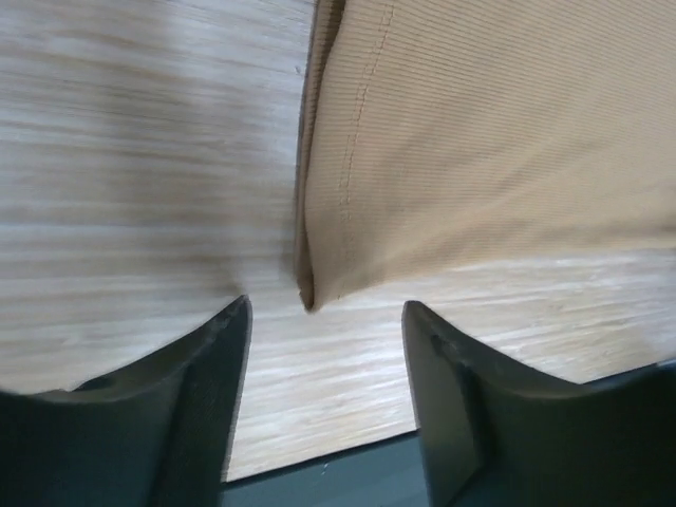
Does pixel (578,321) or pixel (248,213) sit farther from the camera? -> Pixel (578,321).
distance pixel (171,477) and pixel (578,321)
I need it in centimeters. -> 28.6 cm.
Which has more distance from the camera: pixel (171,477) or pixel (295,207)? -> Pixel (295,207).
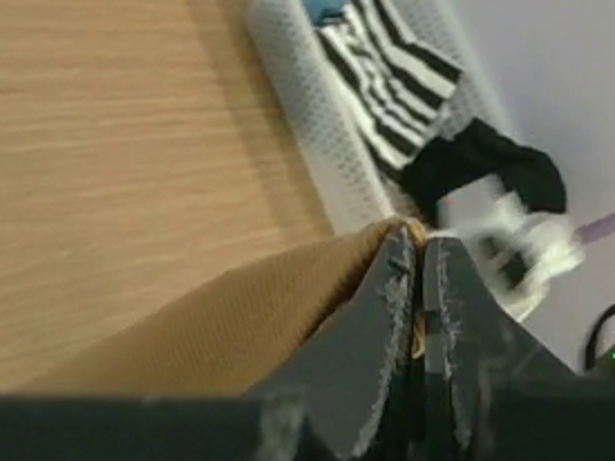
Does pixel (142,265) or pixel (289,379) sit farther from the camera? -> Pixel (142,265).
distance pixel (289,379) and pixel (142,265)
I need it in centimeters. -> 65.4 cm.
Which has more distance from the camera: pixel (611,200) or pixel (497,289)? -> Pixel (611,200).
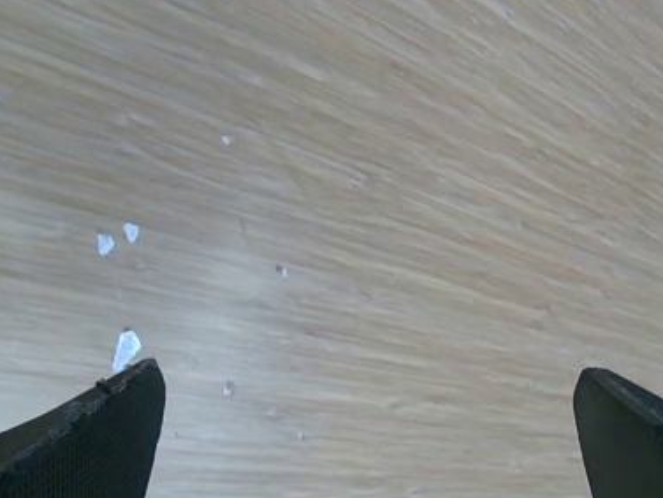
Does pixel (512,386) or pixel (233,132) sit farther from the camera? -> Pixel (512,386).
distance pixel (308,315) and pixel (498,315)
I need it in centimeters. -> 11.8 cm.
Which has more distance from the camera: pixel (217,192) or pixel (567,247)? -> Pixel (567,247).
